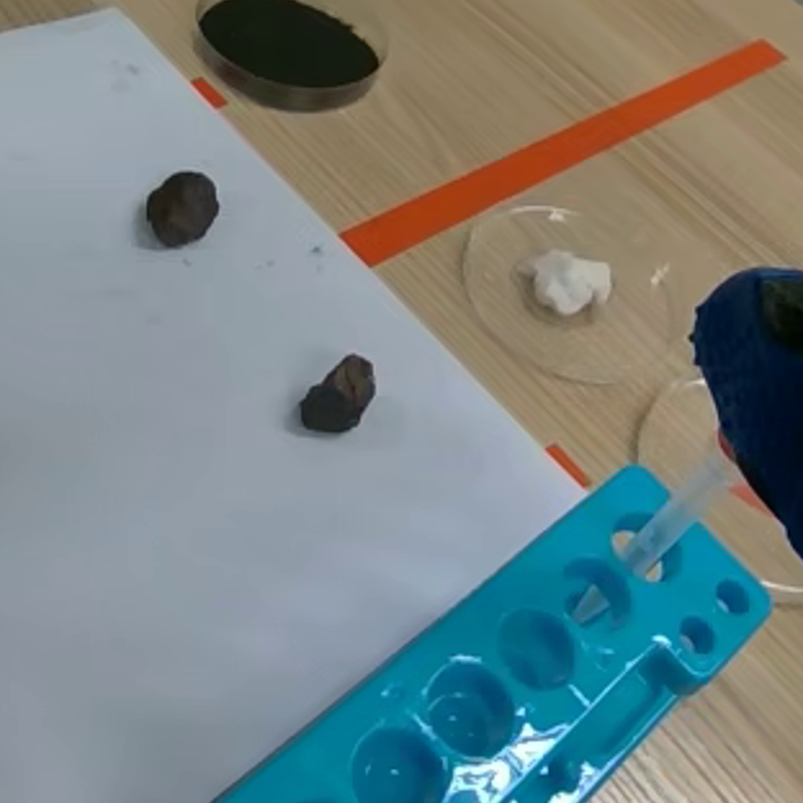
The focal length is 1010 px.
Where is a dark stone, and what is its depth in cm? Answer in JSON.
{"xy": [181, 207], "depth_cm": 36.2}
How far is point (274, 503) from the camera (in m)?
0.314
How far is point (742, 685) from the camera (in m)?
0.313
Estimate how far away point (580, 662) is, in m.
0.234
